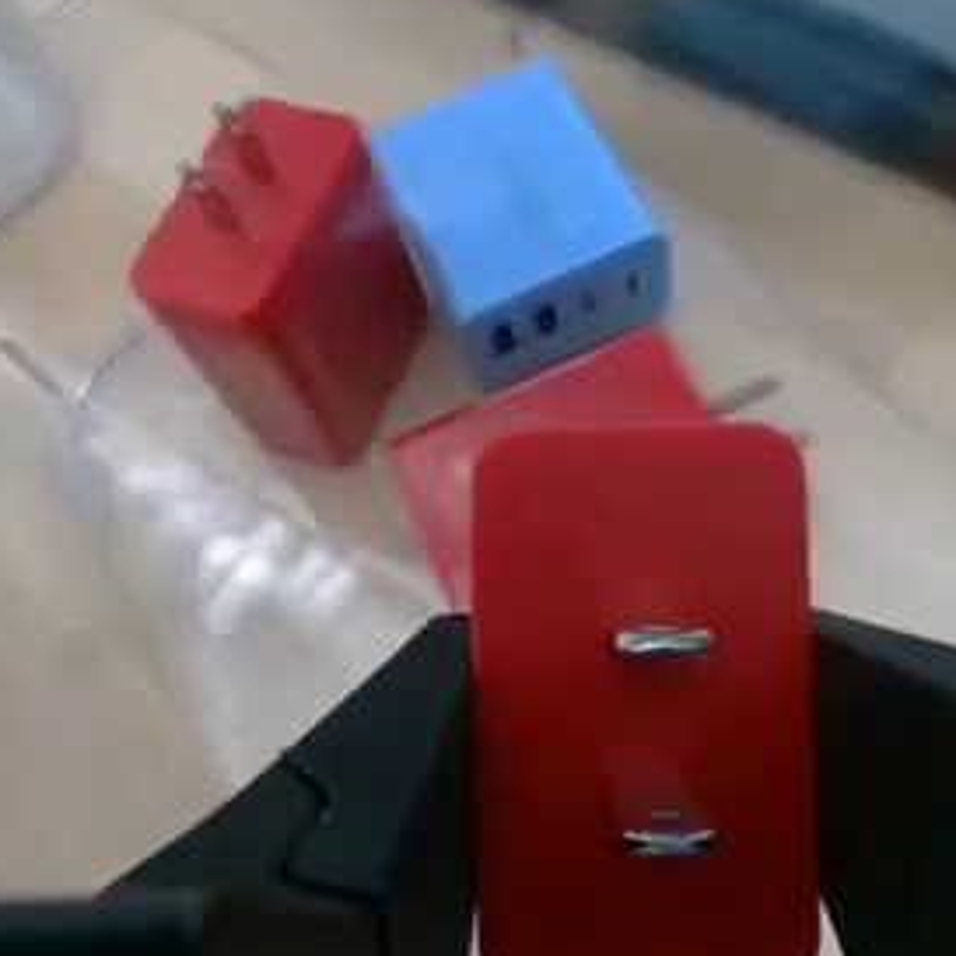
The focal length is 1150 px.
### To centre the red block at pixel (278, 285) in the next shot, should the wrist yaw right or left?
Left.

### Assuming grippers parked at each side edge of the image and the closer one picks things up, will the left gripper pick up the red block at pixel (278, 285)?
Yes.

